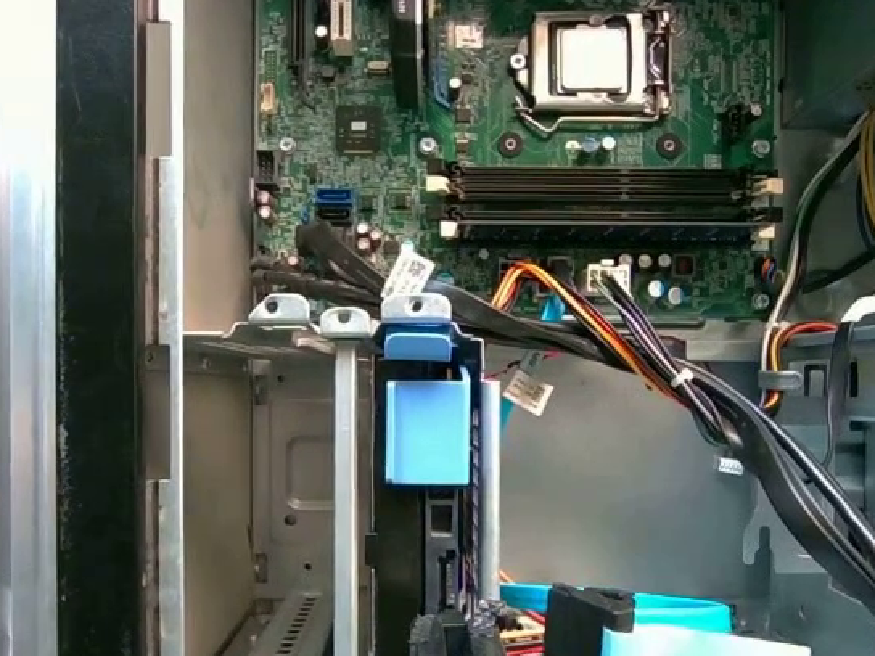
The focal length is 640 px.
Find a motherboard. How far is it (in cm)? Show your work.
Location: (589, 140)
Opposite edges: (256, 160), (774, 160)
Size in pixels = 774 - 256 = 518 px
Actual size ≈ 24.2 cm
Depth = focal length · actual size / size in pixels = 640 · 24.2 / 518 = 29.9 cm
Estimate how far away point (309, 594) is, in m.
0.300
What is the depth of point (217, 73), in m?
0.248
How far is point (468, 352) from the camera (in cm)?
16.5
